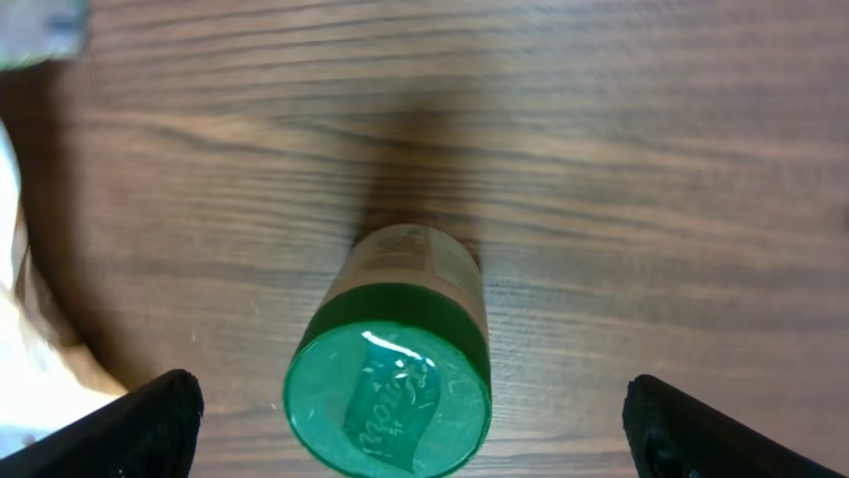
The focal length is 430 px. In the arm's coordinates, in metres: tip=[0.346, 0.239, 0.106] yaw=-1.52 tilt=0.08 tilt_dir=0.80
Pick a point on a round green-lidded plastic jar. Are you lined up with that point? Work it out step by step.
Round green-lidded plastic jar: at (388, 387)
Spot straight below the gripper: (426, 322)
Gap right in the image ≈ -0.011 m
Gap up in the image ≈ -0.017 m
Image right, in the arm's axes = (cos(yaw), sin(yaw)) = (cos(-1.52), sin(-1.52)) = (0.051, -0.999)
Image up, in the arm's axes = (-sin(yaw), cos(yaw)) = (0.999, 0.051)
Move = gap right × image right + gap up × image up = -0.011 × (0.051, -0.999) + (-0.017) × (0.999, 0.051) = (-0.018, 0.010) m
New position = tip + move = (0.346, 0.239) + (-0.018, 0.010) = (0.328, 0.249) m
Distance to move = √((-0.018)² + 0.010²) = 0.021 m
Lined up (within 0.02 m)? 0.021 ≥ 0.02, so no
